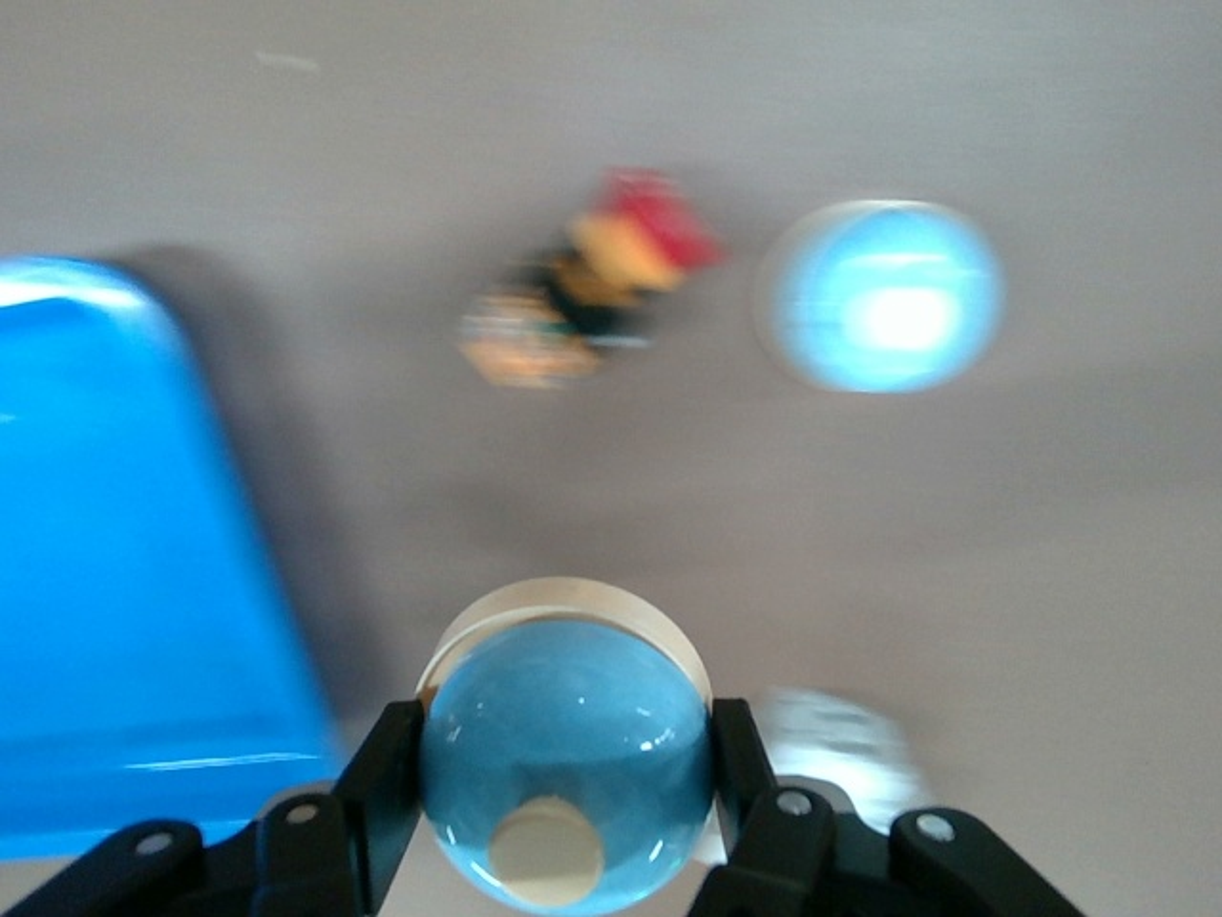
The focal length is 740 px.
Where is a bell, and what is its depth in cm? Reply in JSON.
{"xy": [562, 763], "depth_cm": 12.6}
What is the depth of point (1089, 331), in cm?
25.3
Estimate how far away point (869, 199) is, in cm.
24.6
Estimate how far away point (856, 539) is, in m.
0.290
